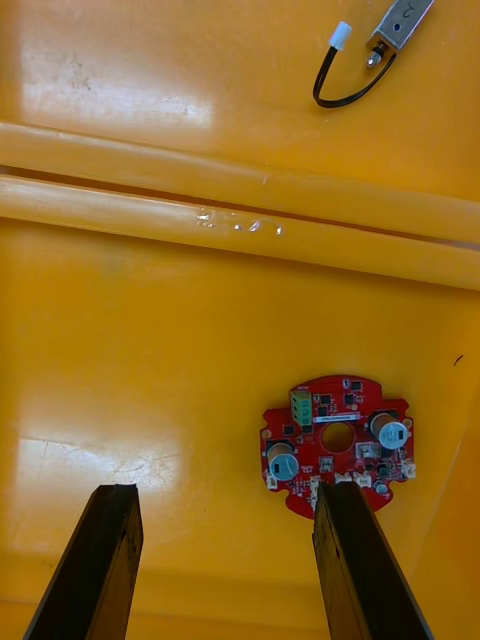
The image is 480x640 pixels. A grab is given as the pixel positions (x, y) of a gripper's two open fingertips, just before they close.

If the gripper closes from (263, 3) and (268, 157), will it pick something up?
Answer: No

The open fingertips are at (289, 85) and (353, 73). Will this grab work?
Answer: Yes

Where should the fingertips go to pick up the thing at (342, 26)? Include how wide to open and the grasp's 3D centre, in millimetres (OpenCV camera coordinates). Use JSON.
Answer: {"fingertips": [[285, 80], [356, 77]], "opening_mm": 33, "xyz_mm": [42, -107, 181]}

